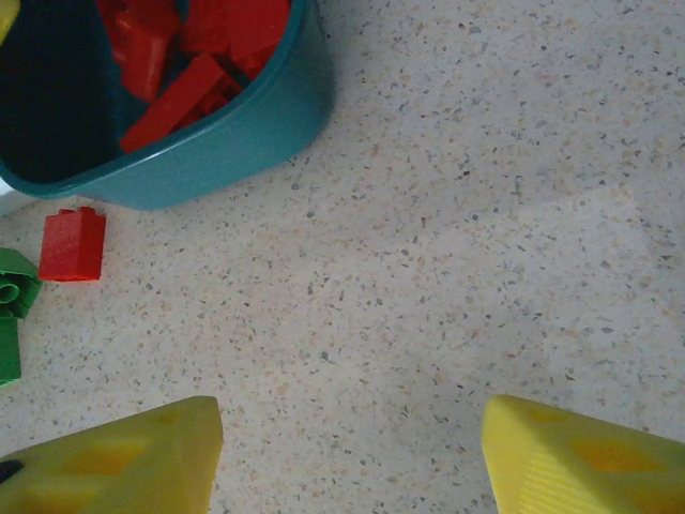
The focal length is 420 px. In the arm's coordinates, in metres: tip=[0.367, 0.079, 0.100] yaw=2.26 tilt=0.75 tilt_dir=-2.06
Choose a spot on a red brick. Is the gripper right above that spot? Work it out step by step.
Red brick: pixel (73, 244)
Spot straight below the gripper: (420, 388)
Error right in the image ~ -0.191 m
Error up in the image ~ 0.075 m
Image right, in the arm's axes = (cos(yaw), sin(yaw)) = (cos(2.26), sin(2.26)) = (-0.636, 0.772)
Image up, in the arm's axes = (-sin(yaw), cos(yaw)) = (-0.772, -0.636)
Move = error right * image right + error up * image up = -0.191 * (-0.636, 0.772) + 0.075 * (-0.772, -0.636) = (0.064, -0.195) m
New position = tip + move = (0.367, 0.079) + (0.064, -0.195) = (0.431, -0.116) m
Distance to move = sqrt(0.064**2 + (-0.195)**2) = 0.205 m
Lined up (within 0.02 m)? 0.205 >= 0.02, so no
